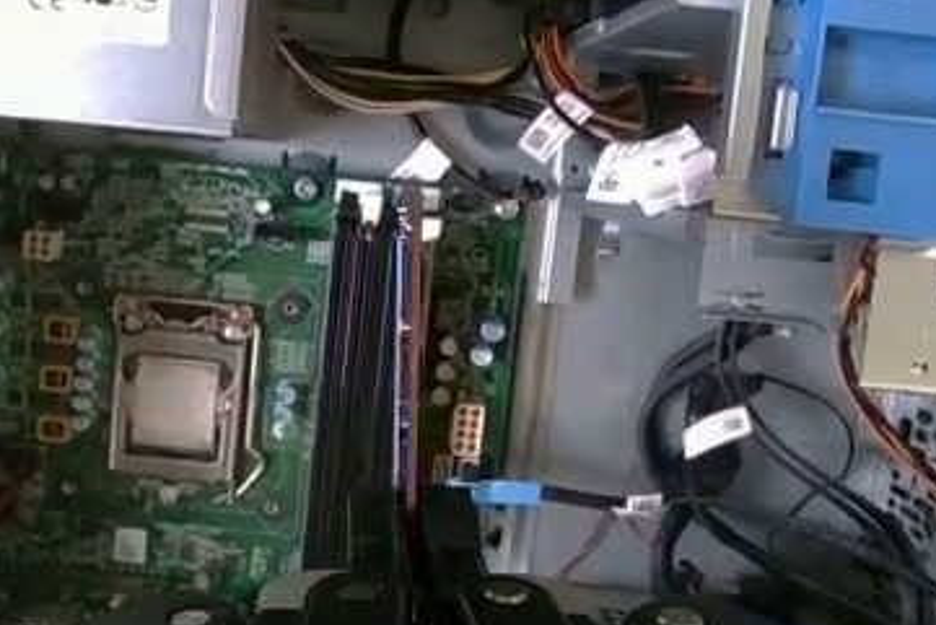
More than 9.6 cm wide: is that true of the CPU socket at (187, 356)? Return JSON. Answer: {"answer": false}
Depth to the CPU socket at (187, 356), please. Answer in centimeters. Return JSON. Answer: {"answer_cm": 36.9}
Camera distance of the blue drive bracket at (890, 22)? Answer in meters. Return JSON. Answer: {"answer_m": 0.210}
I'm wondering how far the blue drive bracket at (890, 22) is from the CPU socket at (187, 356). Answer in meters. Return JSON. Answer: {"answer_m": 0.246}
